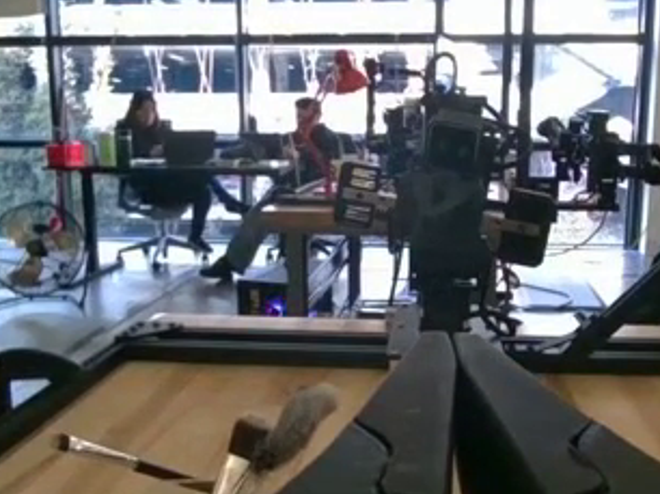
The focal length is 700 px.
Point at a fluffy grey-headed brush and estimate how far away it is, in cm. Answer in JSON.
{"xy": [311, 404], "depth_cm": 37.7}
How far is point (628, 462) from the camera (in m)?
0.066
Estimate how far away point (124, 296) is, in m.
4.028
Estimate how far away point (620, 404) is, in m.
0.663
